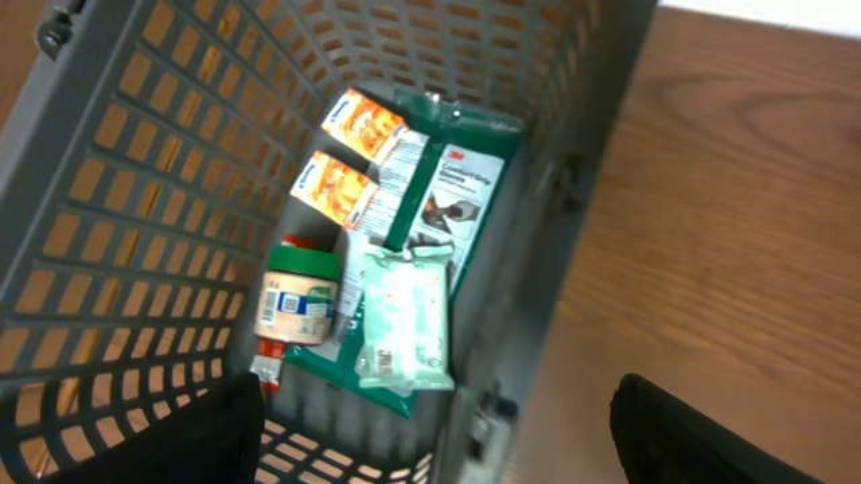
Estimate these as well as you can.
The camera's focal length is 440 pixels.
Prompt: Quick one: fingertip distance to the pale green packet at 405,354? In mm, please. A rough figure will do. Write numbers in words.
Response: three hundred four millimetres

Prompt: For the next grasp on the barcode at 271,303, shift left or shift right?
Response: left

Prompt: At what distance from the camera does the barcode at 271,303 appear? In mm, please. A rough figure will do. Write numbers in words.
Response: three hundred seventy-seven millimetres

